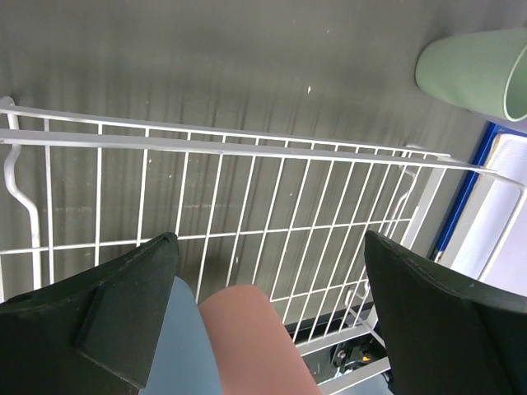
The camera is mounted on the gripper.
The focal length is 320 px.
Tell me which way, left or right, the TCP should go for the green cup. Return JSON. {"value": "right"}
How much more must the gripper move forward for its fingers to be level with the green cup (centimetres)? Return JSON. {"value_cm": 19.5}
